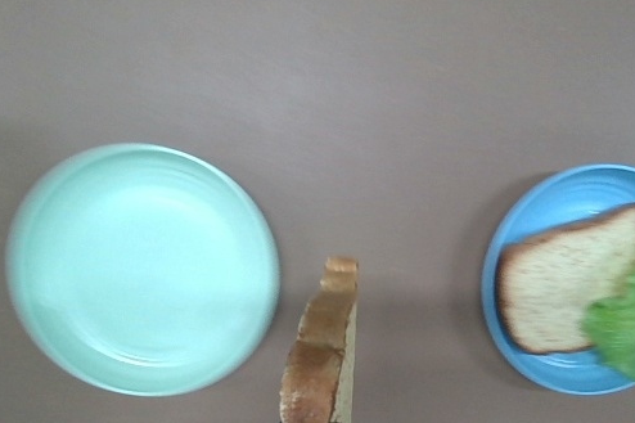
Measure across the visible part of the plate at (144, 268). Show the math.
Physical size ≈ 20.1 cm
Edges: (142, 144), (142, 394)
Size in the image = 394 - 144 = 250 px
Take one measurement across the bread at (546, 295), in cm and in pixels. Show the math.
Physical size ≈ 11.8 cm
Edges: (499, 311), (632, 268)
Size in the image = sqrt((632 - 499)^2 + (311 - 268)^2) = 140 px
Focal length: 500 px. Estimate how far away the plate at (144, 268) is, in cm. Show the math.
Distance from the camera = focal length * physical size / size in the image = 500 * 20.1 / 250 = 40.2 cm
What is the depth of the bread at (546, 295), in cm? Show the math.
Distance from the camera = focal length * physical size / size in the image = 500 * 11.8 / 140 = 42.1 cm
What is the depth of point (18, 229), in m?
0.398
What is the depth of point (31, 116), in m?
0.387
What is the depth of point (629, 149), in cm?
42.9
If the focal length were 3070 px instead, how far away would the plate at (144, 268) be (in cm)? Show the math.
Distance from the camera = focal length * physical size / size in the image = 3070 * 20.1 / 250 = 246.8 cm
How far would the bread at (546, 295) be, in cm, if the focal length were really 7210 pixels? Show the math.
Distance from the camera = focal length * physical size / size in the image = 7210 * 11.8 / 140 = 607.7 cm
